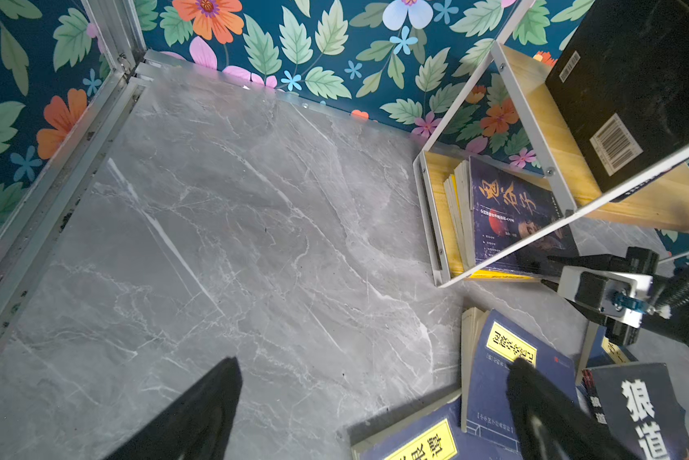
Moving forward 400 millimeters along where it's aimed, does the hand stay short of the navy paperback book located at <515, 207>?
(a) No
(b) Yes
a
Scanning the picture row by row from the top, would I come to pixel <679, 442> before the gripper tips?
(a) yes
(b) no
b
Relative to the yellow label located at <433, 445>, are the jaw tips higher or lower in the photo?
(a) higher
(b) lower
a
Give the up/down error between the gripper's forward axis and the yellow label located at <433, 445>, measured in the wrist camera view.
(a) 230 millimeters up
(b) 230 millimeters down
b
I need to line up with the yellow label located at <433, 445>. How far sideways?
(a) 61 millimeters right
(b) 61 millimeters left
a
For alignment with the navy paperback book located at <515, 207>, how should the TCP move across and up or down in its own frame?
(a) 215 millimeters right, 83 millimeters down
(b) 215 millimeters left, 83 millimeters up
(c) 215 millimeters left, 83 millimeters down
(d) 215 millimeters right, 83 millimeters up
a
